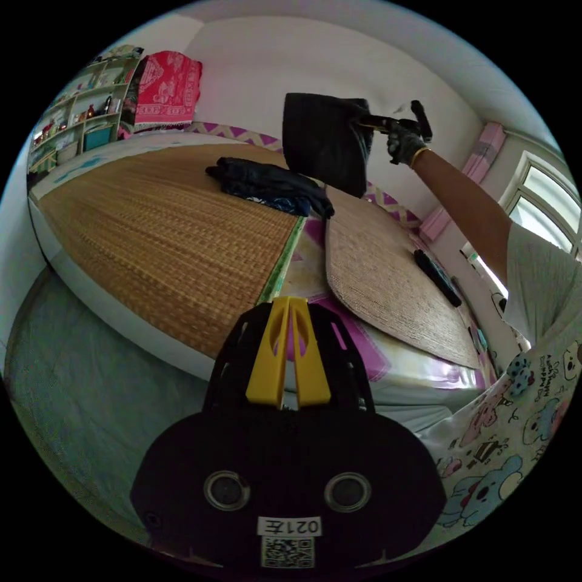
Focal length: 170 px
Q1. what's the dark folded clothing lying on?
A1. A woven straw mat.

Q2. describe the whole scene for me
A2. Fisheye view of a room with a wide, low platform covered in woven mats, with dark clothing lying on top. A gloved hand at right is using a black tool to hold up a dark piece of fabric, and a gripper with yellow jaws is in the foreground. Shelves with small items and a red cloth are at the back left, and a window with a pink curtain is on the right.

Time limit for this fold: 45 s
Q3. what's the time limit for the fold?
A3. 45 s

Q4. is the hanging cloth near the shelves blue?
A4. No, it's red/pink.

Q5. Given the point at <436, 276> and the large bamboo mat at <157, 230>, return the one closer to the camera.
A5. the large bamboo mat

